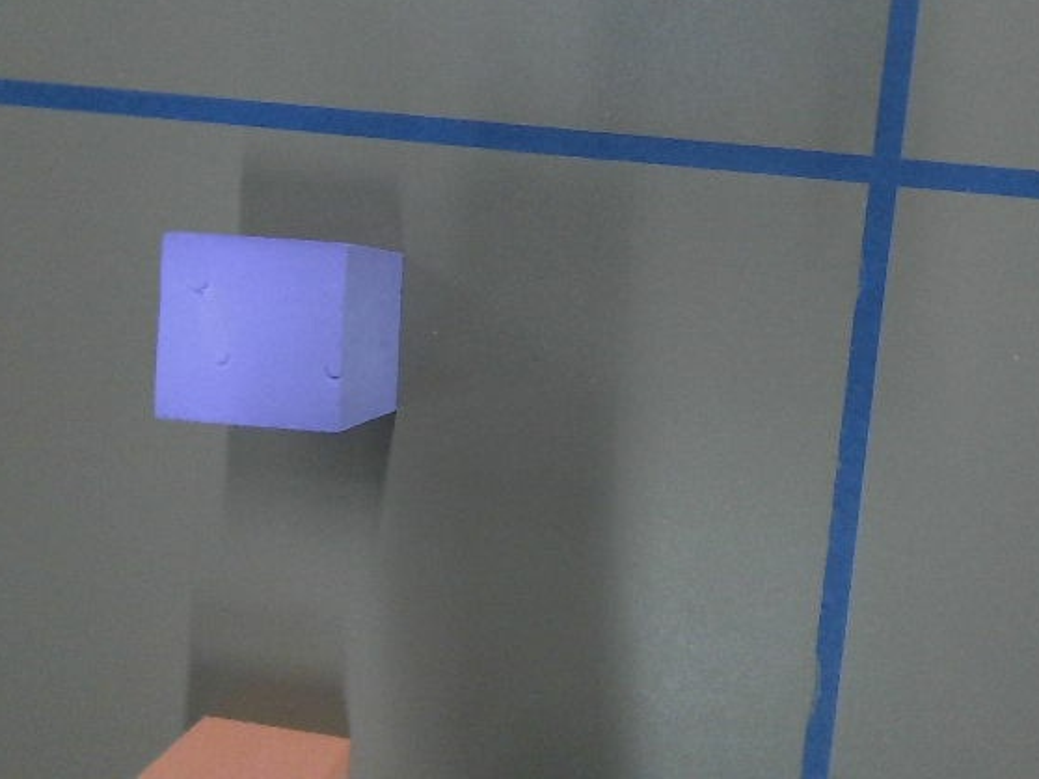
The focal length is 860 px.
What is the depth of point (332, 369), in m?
0.268
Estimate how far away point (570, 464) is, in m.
0.325
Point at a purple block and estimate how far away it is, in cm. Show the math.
Pixel: (278, 334)
Endpoints: (157, 327), (398, 340)
Apparent size = √((398 − 157)² + (340 − 327)²) = 241 px
Physical size ≈ 8.2 cm
Depth = focal length × physical size / apparent size = 860 × 8.2 / 241 = 29.3 cm
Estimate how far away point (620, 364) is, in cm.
32.1
